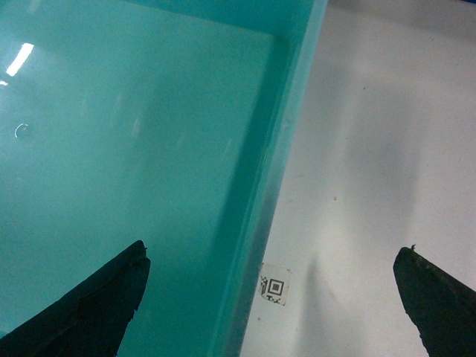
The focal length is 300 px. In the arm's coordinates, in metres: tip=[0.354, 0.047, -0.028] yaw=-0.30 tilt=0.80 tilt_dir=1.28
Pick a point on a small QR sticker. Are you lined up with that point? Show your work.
Small QR sticker: pixel (274, 285)
Where the gripper would land if lowered vertically: (261, 258)
Gap right in the image ≈ 0.006 m
Gap up in the image ≈ -0.014 m
Image right, in the arm's axes = (cos(yaw), sin(yaw)) = (cos(-0.30), sin(-0.30)) = (0.955, -0.296)
Image up, in the arm's axes = (-sin(yaw), cos(yaw)) = (0.296, 0.955)
Move = gap right × image right + gap up × image up = 0.006 × (0.955, -0.296) + (-0.014) × (0.296, 0.955) = (0.002, -0.015) m
Goal = tip + move = (0.354, 0.047) + (0.002, -0.015) = (0.356, 0.032) m
Length of the move = √(0.002² + (-0.015)²) = 0.015 m
Lined up (within 0.02 m)? 0.015 < 0.02, so yes
